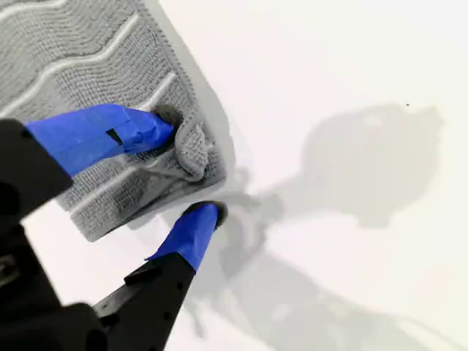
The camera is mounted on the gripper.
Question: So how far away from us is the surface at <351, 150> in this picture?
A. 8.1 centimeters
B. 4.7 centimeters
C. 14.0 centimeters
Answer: C

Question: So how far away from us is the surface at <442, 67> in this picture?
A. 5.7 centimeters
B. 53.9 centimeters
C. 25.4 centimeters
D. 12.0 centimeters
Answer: D

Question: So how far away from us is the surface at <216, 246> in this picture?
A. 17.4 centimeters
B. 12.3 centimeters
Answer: A

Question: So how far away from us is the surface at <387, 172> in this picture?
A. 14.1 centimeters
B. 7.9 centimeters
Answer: A

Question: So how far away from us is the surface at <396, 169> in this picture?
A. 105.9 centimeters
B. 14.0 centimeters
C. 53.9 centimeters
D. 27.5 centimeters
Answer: B

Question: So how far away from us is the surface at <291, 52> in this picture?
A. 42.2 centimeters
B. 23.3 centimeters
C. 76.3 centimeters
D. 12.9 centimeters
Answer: D

